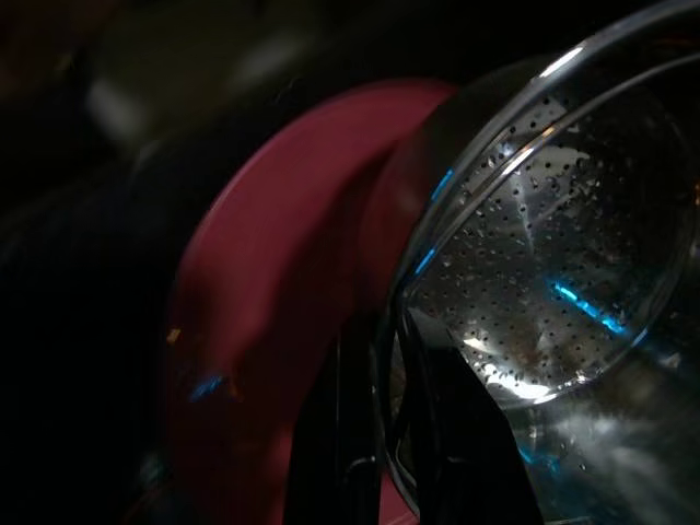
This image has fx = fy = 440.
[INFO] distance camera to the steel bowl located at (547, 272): 17cm
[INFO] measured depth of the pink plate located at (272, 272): 18cm
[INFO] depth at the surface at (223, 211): 16cm
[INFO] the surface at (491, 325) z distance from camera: 17cm
